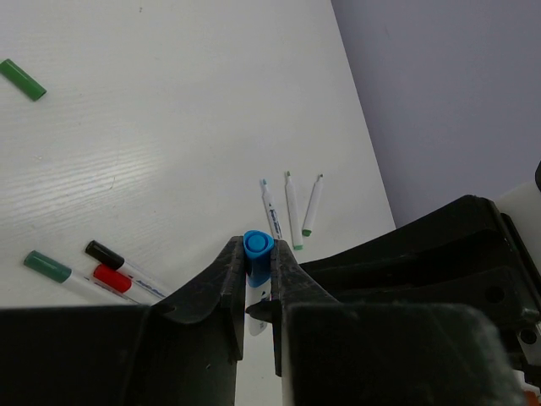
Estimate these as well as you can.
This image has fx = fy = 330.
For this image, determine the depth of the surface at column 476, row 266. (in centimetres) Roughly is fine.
That's 15 centimetres.
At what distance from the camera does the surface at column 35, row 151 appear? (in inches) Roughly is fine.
The surface at column 35, row 151 sits about 10 inches away.
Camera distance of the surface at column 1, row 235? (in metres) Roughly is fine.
I'd say 0.23 metres.
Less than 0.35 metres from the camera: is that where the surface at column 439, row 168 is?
no
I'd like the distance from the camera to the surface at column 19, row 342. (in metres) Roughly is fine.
0.03 metres, roughly.
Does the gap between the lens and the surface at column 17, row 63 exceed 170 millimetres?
yes
